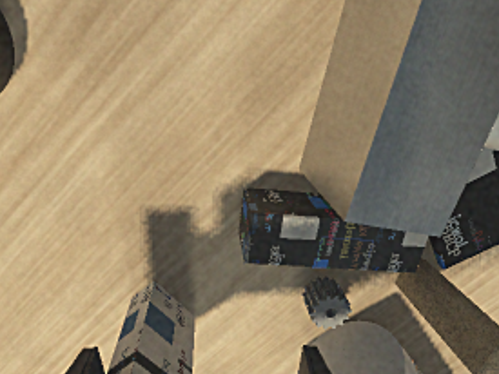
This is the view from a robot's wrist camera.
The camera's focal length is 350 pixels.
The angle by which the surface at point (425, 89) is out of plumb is 90 degrees.
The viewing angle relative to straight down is 20 degrees.
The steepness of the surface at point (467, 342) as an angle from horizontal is 90 degrees.
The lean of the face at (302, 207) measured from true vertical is 1 degree.
